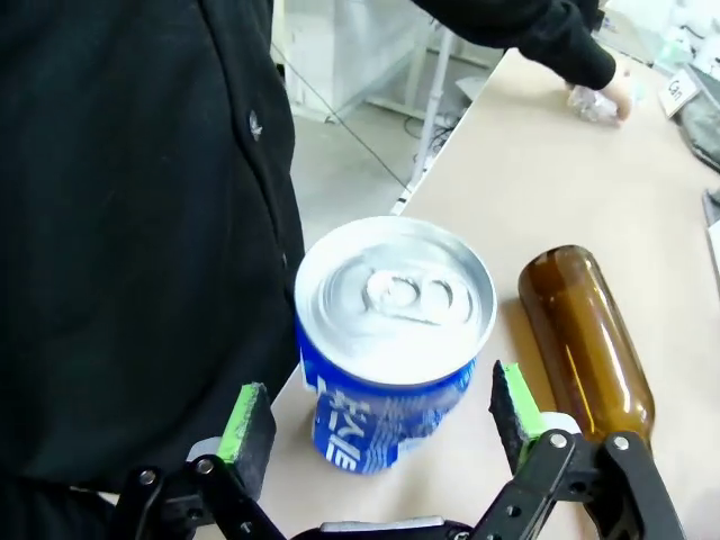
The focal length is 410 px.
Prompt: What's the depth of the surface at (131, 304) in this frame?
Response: Around 0.154 m.

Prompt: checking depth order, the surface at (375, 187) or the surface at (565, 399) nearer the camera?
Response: The surface at (565, 399).

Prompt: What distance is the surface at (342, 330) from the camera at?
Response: Around 0.097 m.

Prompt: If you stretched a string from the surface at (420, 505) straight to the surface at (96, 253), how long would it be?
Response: Around 0.186 m.

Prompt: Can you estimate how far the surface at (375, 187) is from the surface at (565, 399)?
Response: Around 1.569 m.

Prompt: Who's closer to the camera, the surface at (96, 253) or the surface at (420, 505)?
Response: The surface at (96, 253).

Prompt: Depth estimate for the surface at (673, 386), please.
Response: Around 0.221 m.

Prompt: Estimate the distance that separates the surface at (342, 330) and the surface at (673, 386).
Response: Around 0.267 m.

